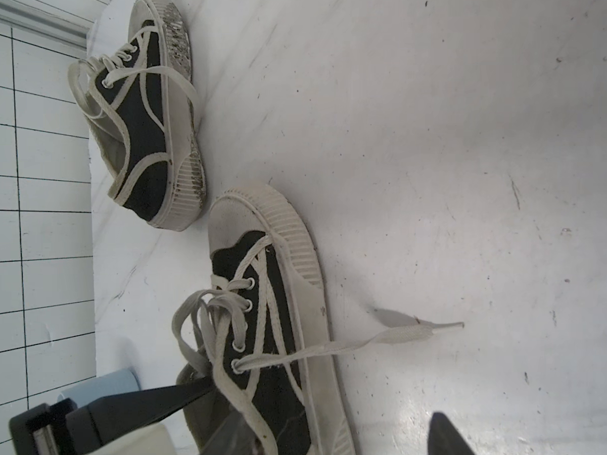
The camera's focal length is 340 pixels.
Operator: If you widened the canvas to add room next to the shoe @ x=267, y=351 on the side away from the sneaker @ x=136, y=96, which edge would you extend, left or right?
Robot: right
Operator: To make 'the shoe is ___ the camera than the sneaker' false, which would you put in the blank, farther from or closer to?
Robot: farther from
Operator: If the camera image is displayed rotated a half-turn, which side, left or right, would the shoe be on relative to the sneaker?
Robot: left
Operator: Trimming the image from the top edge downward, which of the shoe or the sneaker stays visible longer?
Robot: the shoe
